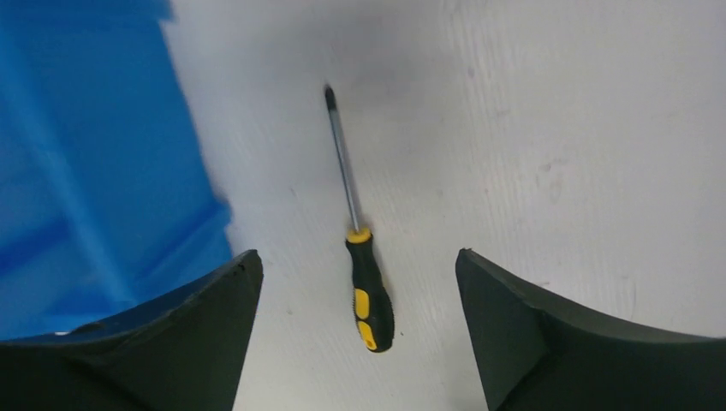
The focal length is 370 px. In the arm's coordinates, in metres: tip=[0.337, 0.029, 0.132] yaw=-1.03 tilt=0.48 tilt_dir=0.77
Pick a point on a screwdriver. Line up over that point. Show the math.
Screwdriver: at (371, 301)
Spot straight below the gripper: (382, 165)
Error right in the image ≈ -0.005 m
Error up in the image ≈ -0.101 m
Image right, in the arm's axes = (cos(yaw), sin(yaw)) = (cos(-1.03), sin(-1.03)) = (0.515, -0.857)
Image up, in the arm's axes = (-sin(yaw), cos(yaw)) = (0.857, 0.515)
Move = error right · image right + error up · image up = -0.005 · (0.515, -0.857) + (-0.101) · (0.857, 0.515) = (-0.089, -0.048) m
Goal = tip + move = (0.337, 0.029) + (-0.089, -0.048) = (0.248, -0.019) m
Distance to move = √((-0.089)² + (-0.048)²) = 0.101 m
Already lined up (within 0.02 m)? 0.101 ≥ 0.02, so no
